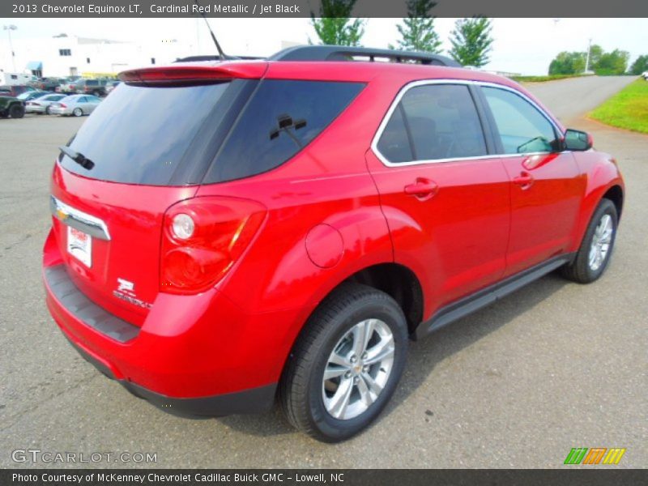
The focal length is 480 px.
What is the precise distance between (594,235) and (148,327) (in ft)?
12.5

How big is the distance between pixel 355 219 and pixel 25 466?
6.29 ft

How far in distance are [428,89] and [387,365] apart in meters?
1.55

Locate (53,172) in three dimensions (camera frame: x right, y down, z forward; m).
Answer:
(-1.51, -0.39, 2.66)

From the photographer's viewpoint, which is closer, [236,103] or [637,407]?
[236,103]

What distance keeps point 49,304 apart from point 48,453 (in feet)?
2.41

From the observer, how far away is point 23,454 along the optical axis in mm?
2291

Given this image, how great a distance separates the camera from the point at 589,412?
103 inches

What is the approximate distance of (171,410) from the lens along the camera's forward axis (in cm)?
199

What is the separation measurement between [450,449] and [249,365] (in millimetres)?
1131

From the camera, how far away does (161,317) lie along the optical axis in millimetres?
1859

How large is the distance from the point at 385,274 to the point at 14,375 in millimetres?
2314

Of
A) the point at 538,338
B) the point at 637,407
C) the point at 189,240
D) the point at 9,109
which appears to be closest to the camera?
the point at 189,240

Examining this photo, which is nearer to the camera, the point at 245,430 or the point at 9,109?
the point at 245,430

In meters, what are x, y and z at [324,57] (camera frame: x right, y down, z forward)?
(0.00, -0.94, 2.42)

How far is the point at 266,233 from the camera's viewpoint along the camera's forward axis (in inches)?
74.3

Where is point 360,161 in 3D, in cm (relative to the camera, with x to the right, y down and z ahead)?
(17, -39, 227)

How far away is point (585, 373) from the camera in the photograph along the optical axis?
2971 millimetres

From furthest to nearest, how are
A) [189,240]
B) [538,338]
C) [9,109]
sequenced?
1. [9,109]
2. [538,338]
3. [189,240]

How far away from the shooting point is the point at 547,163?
11.2ft

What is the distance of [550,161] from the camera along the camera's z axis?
3.44 m

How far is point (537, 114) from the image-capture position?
11.7ft

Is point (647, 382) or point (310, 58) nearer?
point (310, 58)
